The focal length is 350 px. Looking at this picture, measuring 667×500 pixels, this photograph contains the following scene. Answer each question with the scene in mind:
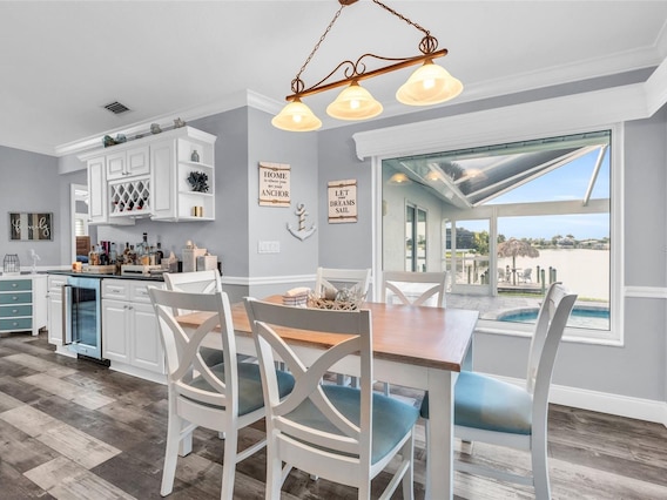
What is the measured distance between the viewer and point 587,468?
1.92m

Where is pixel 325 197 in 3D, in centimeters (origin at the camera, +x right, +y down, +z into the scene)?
(-8, -56, 379)

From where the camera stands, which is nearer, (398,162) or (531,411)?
(531,411)

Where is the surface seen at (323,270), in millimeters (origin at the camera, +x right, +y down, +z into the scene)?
(-77, 157, 2657)

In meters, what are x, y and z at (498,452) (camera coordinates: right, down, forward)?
(0.97, 1.19, 2.08)

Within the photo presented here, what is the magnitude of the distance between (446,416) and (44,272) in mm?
6015

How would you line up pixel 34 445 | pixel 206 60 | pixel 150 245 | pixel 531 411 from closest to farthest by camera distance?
1. pixel 531 411
2. pixel 34 445
3. pixel 206 60
4. pixel 150 245

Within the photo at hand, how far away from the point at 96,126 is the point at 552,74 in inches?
181

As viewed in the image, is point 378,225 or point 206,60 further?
point 378,225

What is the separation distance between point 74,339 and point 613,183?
5.11 m

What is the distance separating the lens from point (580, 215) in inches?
114

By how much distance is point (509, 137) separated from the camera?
9.59 ft

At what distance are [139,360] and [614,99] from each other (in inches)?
169

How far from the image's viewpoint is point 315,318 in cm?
107

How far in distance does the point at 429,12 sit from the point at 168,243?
3.24m

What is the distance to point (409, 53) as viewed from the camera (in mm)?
2552

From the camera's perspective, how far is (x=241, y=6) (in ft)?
6.74

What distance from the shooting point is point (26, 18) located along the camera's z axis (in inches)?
84.6

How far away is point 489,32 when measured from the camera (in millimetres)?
2308

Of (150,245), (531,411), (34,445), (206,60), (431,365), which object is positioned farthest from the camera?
(150,245)

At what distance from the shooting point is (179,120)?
3433 millimetres

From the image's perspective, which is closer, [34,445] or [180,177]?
[34,445]

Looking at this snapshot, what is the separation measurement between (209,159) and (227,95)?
2.04ft
